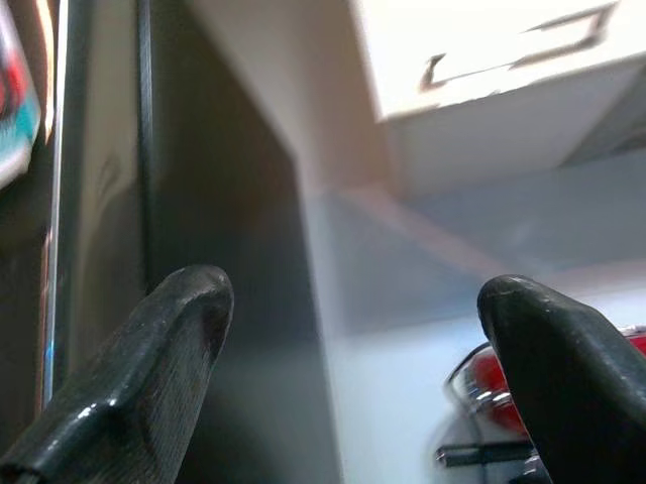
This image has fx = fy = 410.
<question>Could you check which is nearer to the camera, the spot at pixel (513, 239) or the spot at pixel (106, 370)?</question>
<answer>The spot at pixel (106, 370) is nearer.</answer>
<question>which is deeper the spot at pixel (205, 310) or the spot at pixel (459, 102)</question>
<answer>I think the spot at pixel (459, 102).</answer>
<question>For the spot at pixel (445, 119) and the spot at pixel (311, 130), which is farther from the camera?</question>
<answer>The more distant is the spot at pixel (311, 130).</answer>
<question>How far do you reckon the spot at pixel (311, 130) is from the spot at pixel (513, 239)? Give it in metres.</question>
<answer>They're about 0.467 m apart.</answer>
